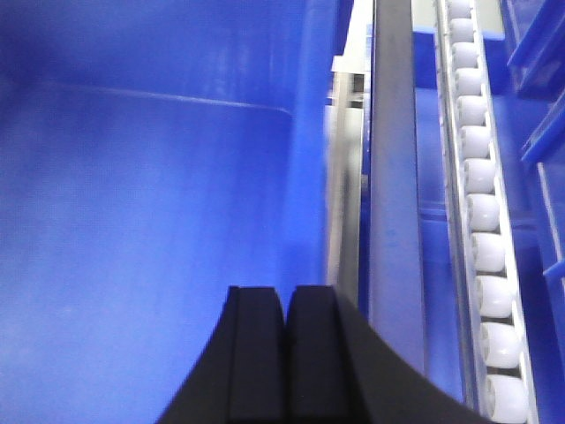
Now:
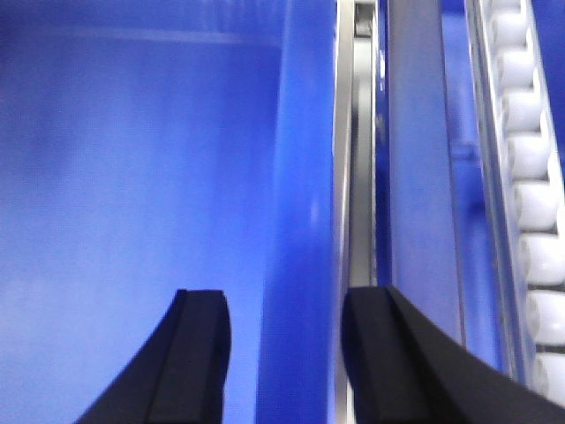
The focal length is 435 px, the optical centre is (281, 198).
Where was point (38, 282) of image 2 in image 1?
[75, 290]
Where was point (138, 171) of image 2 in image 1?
[165, 204]
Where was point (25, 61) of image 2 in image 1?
[77, 110]
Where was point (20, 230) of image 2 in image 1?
[64, 246]
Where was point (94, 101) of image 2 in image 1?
[132, 145]
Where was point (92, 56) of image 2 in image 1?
[133, 110]
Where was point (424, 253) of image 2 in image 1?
[396, 281]
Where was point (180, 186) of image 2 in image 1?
[199, 218]
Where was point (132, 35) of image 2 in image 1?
[168, 96]
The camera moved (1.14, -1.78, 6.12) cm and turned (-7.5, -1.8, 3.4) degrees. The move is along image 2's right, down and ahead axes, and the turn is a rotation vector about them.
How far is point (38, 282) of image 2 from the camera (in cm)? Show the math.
Match in image 1: (75, 290)
Lens distortion: small
Corrected for the turn = (75, 290) rotated by (7.5, 1.8, -3.4) degrees = (99, 242)
Shift in x = 99 - 38 = 61 px
Pixels from centre = 99 - 281 = -182 px
Depth = (focal length * move right - pixels from centre * move ahead) / shift = (435 * 1.14 - (-182) * 6.12) / 61 = (495.9 - (-1113.84)) / 61 = 1609.74 / 61 = 26.4 cm
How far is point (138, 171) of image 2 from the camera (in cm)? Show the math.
Match in image 1: (165, 204)
Lens distortion: small
Corrected for the turn = (165, 204) rotated by (7.5, 1.8, -3.4) degrees = (178, 154)
Shift in x = 178 - 138 = 40 px
Pixels from centre = 178 - 281 = -103 px
Depth = (focal length * move right - pixels from centre * move ahead) / shift = (435 * 1.14 - (-103) * 6.12) / 40 = (495.9 - (-630.36)) / 40 = 1126.26 / 40 = 28.2 cm
